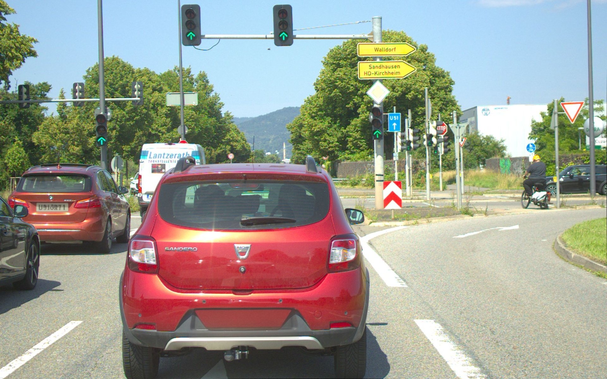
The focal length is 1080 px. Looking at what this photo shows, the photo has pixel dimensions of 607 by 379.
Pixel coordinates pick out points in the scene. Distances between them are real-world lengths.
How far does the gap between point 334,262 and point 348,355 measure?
0.67m

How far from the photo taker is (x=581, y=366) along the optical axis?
27.2 ft

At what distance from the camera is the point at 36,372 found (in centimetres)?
801

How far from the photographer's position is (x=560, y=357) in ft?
28.7

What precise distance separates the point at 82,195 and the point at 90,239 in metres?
0.75

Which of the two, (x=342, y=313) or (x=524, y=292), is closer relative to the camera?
(x=342, y=313)

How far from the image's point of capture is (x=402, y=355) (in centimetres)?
891

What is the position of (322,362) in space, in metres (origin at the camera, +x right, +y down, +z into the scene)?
(0.14, 1.18, 7.25)

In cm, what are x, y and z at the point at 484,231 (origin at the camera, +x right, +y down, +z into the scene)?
(428, 108, 2526)

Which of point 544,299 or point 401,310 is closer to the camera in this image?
point 401,310

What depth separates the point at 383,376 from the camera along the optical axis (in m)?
7.96

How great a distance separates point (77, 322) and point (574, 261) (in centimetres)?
941

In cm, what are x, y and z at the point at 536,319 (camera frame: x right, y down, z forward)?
(237, 135, 1094)

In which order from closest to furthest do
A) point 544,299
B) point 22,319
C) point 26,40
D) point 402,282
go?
point 22,319, point 544,299, point 402,282, point 26,40

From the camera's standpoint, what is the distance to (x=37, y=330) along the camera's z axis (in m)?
10.1

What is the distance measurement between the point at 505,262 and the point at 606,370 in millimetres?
9254

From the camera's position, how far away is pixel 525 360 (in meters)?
8.58

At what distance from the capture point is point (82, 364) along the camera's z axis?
27.7ft

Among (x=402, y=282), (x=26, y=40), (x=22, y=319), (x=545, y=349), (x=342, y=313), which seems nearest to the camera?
(x=342, y=313)

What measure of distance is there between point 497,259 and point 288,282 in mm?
11333

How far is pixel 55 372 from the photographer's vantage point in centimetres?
822

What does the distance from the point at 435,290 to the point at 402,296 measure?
95 cm

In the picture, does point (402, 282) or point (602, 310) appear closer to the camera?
point (602, 310)
